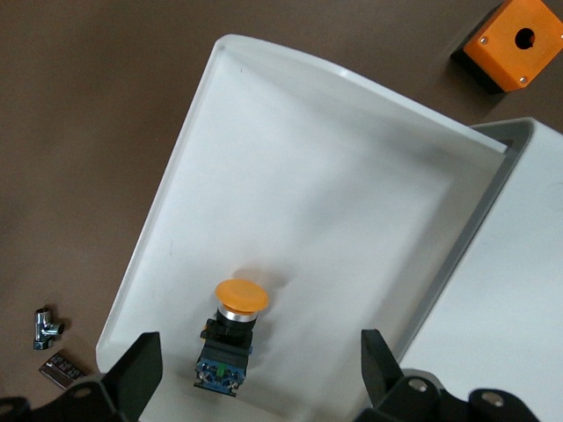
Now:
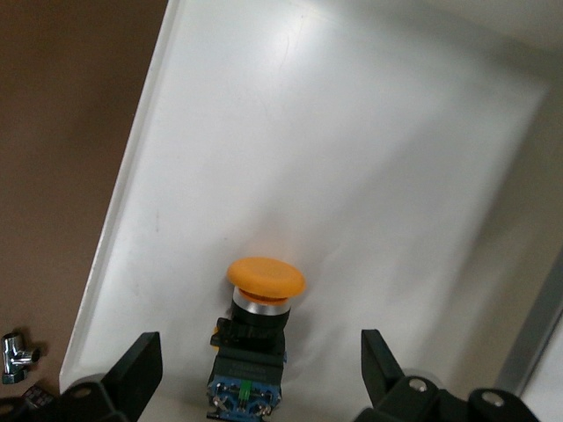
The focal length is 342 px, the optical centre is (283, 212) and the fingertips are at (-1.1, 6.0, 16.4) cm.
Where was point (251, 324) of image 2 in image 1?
[228, 326]
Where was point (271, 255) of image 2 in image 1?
[248, 278]
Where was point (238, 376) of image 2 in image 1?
[217, 360]
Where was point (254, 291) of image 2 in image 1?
[231, 305]
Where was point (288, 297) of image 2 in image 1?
[254, 311]
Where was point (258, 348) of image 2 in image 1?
[232, 343]
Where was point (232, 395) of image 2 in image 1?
[212, 372]
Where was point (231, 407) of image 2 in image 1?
[211, 380]
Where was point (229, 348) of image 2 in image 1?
[212, 341]
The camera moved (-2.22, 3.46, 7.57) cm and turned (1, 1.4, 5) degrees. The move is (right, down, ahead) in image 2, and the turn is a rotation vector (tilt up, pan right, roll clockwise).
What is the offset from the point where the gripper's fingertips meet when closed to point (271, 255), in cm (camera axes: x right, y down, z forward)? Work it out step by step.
In image 1: (248, 278)
Lens distortion: small
With the camera's turn undone = (248, 278) rotated by (-1, -1.4, -5) degrees = (246, 288)
Disparity in y = 288 - 255 = 33 px
Pixels from centre = 288 - 212 = 76 px
Depth = (focal length × move down - pixels from centre × move ahead) / disparity = (342 × 3.46 - 76 × 7.57) / 33 = (1183.32 - 575.32) / 33 = 608 / 33 = 18.4 cm
Right of the camera = (x - centre x) × depth / focal length = (271 - 283) × 18.4 / 342 = -0.6 cm
Down from the camera = (y - centre y) × depth / focal length = (255 - 212) × 18.4 / 342 = 2.3 cm
Offset = (right, down, depth) - fingertips = (-0.6, 2.3, 18.4) - (-1.1, 6.0, 16.4) = (0.5, -3.7, 2.0) cm
Between the fingers? no
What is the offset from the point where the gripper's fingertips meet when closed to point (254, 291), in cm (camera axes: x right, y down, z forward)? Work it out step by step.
In image 1: (231, 305)
Lens distortion: small
With the camera's turn undone = (231, 305) rotated by (-1, -1.4, -5) degrees = (231, 316)
Disparity in y = 316 - 291 = 25 px
Pixels from centre = 316 - 212 = 104 px
Depth = (focal length × move down - pixels from centre × move ahead) / disparity = (342 × 3.46 - 104 × 7.57) / 25 = (1183.32 - 787.28) / 25 = 396.04 / 25 = 15.8 cm
Right of the camera = (x - centre x) × depth / focal length = (254 - 283) × 15.8 / 342 = -1.3 cm
Down from the camera = (y - centre y) × depth / focal length = (291 - 212) × 15.8 / 342 = 3.6 cm
Offset = (right, down, depth) - fingertips = (-1.3, 3.6, 15.8) - (-1.1, 6.0, 16.4) = (-0.2, -2.4, -0.6) cm
Between the fingers? no
